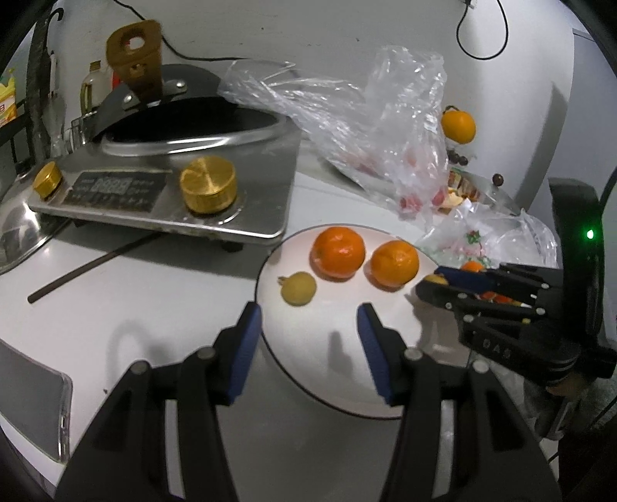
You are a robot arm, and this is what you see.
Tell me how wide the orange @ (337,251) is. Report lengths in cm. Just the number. 4.4
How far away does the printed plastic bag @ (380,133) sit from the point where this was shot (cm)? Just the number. 28.5
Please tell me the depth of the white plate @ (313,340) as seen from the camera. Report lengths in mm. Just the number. 158
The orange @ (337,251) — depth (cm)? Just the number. 18.4
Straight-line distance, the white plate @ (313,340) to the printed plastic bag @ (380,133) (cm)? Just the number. 27.3
